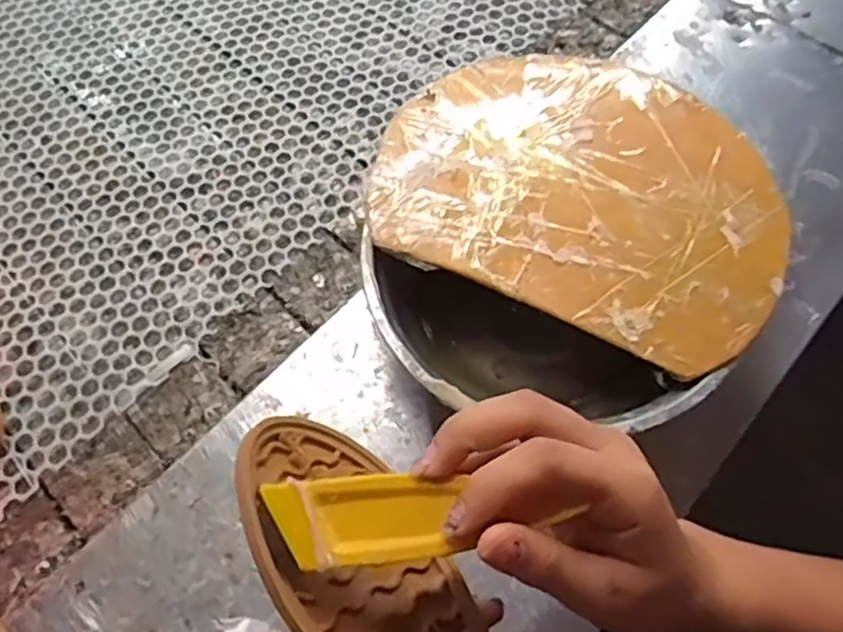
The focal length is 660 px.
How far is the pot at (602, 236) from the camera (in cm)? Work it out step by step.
Edge pixels: (366, 231), (791, 231)
Actual span ≈ 27.2 cm
Span in pixels = 791 − 366 = 425 px
Depth = focal length × actual span ÷ span in pixels = 660 × 27.2 ÷ 425 = 42.2 cm
